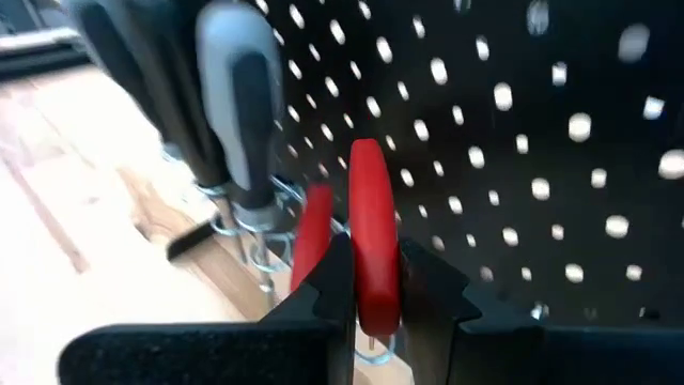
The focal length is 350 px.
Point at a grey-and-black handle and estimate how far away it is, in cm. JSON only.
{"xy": [238, 59], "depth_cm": 12.1}
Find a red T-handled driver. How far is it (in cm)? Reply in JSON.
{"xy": [371, 202], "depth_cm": 10.6}
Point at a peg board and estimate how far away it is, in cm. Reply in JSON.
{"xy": [511, 95], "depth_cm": 11.6}
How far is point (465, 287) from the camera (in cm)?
7.1
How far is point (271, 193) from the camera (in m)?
0.177
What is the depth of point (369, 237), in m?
0.098
